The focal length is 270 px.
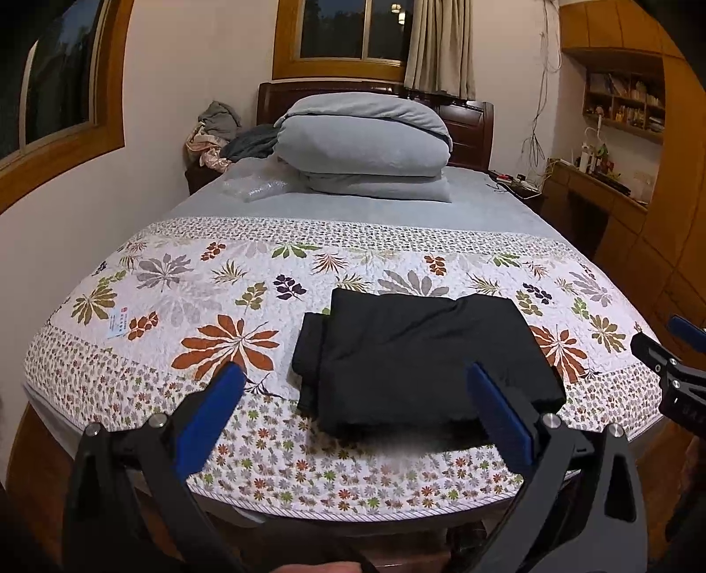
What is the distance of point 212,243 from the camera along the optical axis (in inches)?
26.70

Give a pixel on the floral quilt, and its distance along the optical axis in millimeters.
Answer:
[221, 309], 462 millimeters

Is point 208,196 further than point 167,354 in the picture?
Yes

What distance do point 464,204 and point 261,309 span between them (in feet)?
3.227

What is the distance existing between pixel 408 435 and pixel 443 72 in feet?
6.835

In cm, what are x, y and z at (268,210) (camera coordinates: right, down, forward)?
(-30.4, -28.0, 89.5)

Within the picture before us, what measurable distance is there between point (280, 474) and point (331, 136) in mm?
1018

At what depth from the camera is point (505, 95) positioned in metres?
1.548

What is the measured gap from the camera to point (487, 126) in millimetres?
1661

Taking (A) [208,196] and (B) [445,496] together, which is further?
(A) [208,196]

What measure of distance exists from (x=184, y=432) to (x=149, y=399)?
1.125ft

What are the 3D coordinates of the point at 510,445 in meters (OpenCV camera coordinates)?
(0.053, 0.053, 0.069)

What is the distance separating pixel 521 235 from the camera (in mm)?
850

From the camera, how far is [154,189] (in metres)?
1.274

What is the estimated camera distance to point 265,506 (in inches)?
8.75

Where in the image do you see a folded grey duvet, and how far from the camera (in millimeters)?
(362, 146), 923 millimeters

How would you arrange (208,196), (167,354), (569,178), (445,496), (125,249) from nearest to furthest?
(445,496), (167,354), (125,249), (208,196), (569,178)

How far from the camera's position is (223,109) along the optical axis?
5.170ft

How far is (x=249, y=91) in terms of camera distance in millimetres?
1570
